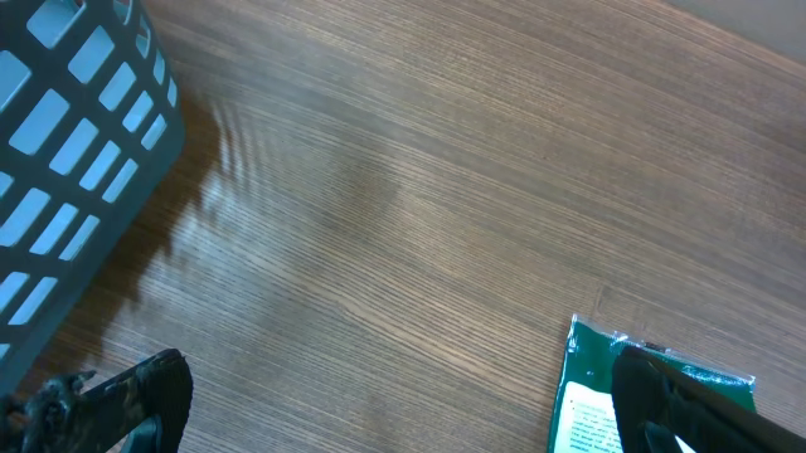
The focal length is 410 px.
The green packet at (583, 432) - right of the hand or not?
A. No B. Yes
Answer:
B. Yes
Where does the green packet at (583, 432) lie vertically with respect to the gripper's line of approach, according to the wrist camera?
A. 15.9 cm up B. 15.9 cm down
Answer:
B. 15.9 cm down
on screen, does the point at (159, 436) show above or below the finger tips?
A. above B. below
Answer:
B. below
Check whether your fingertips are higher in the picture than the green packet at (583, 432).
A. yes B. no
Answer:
A. yes
